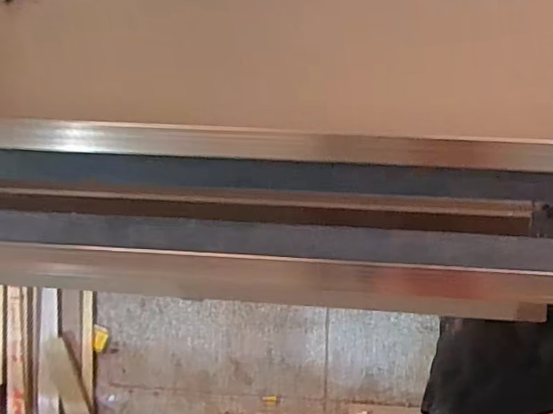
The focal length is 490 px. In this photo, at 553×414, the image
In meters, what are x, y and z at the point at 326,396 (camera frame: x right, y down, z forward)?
(0.157, 0.527, 1.416)

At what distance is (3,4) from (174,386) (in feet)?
3.948

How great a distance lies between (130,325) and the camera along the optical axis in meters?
1.545

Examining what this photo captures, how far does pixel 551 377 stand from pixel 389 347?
99.1 cm

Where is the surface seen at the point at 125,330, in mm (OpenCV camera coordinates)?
(-394, 342, 1550)

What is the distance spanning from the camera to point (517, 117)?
1.477 feet

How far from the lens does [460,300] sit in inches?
18.65

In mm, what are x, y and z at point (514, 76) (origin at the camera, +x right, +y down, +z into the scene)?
(238, -130, 446)

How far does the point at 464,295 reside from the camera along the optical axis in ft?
1.554

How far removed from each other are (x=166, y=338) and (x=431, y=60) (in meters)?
1.255

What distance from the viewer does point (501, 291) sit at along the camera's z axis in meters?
0.457

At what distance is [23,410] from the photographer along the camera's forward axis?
1.549 m

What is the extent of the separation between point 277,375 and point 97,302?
0.549 metres

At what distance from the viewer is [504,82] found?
453 mm

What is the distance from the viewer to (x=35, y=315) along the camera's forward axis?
158.3 cm

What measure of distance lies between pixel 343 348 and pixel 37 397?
838mm

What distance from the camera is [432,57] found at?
481 millimetres
